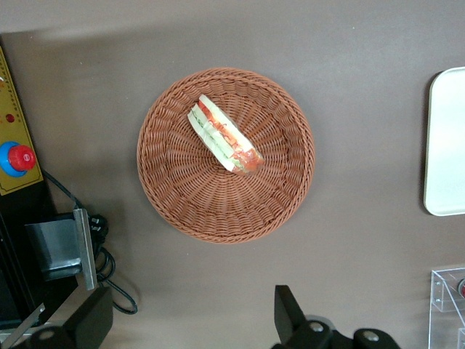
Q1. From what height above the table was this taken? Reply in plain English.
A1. It's 0.513 meters up.

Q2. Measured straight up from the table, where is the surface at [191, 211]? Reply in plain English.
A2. Its height is 0.022 meters.

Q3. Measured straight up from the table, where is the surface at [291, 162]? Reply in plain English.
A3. It's 0.024 meters up.

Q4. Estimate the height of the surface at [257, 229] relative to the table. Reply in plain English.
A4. Its height is 0.052 meters.

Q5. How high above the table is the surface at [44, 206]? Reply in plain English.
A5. Its height is 0.026 meters.

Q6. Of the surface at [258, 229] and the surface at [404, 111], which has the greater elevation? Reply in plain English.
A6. It's the surface at [258, 229].

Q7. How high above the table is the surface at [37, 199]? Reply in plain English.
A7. It's 0.040 meters up.

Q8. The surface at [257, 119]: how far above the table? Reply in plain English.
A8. It's 0.017 meters up.

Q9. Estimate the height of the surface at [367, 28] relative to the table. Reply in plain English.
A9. Its height is 0.000 meters.

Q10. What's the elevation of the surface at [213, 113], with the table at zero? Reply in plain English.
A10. Its height is 0.072 meters.

